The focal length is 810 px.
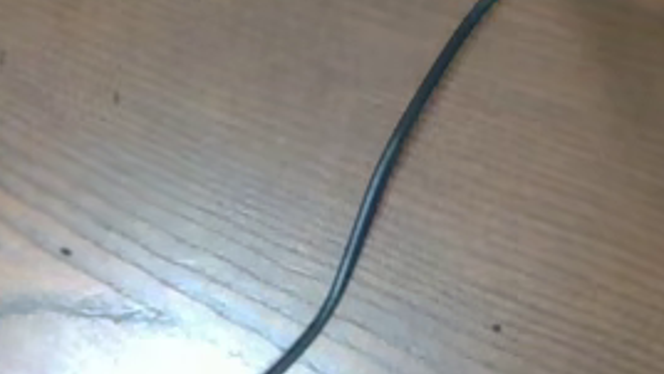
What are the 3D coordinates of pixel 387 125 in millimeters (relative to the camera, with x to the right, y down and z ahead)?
(22, -25, 313)

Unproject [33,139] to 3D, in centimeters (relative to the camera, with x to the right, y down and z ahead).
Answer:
(-12.4, -2.0, 33.6)

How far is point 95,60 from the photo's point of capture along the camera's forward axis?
1.089 feet

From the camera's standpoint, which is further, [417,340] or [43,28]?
[43,28]

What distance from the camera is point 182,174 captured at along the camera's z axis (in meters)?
0.326

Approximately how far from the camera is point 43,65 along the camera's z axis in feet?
1.101

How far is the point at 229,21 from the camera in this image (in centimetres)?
32.3

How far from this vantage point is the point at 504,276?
0.307m

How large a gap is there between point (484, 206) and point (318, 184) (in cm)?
6.4

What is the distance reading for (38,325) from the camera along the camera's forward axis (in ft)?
1.104

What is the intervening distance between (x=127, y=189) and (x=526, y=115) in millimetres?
161

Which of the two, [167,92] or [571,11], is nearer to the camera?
[571,11]

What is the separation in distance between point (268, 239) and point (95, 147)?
8.2 centimetres

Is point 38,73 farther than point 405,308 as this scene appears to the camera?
Yes

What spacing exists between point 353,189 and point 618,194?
10.0 cm

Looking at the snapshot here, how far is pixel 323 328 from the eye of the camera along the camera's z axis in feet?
1.043

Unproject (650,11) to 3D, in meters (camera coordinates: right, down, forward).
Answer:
(0.121, -0.067, 0.297)

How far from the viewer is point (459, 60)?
30.9 cm

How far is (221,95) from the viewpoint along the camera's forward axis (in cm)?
32.4

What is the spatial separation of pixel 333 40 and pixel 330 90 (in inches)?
0.78
